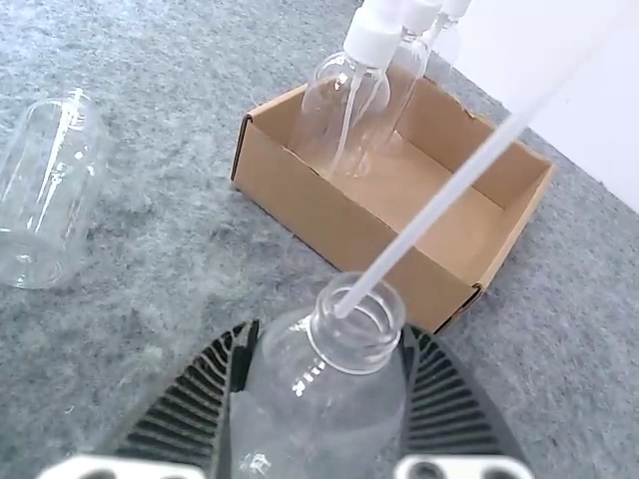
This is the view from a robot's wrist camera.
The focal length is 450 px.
The distance from the camera to pixel (25, 193) comes out to 0.233 m.
The distance from the camera to pixel (484, 328) comes out to 0.245 m.
The distance from the camera to pixel (421, 425) comes out to 0.088 m.
The distance from the camera to pixel (545, 376) comes out to 0.236 m.
The distance from the camera to pixel (500, 294) comes out to 0.262 m.
The distance from the camera to pixel (251, 130) comes out to 0.240 m.
Pixel (157, 99) sits 0.300 m from the camera.
The vector from pixel (251, 130) to pixel (500, 294) has a length of 0.169 m.
